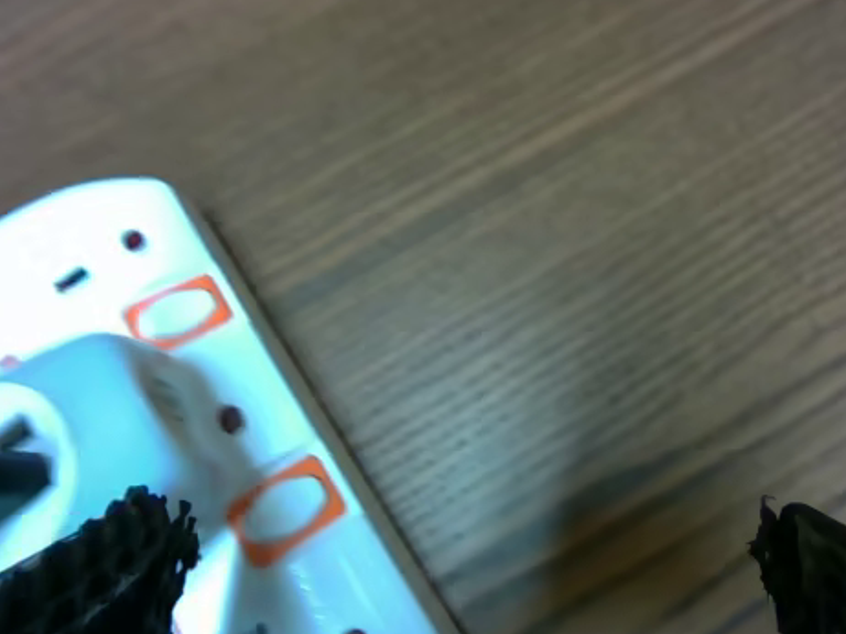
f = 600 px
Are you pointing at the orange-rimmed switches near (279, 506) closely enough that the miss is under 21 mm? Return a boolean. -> false
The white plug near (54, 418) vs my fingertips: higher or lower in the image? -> higher
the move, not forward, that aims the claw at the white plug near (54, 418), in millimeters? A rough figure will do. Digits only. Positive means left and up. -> +72, +14
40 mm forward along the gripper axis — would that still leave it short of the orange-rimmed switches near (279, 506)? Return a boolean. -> false
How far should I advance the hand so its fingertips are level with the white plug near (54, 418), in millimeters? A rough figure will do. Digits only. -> 11
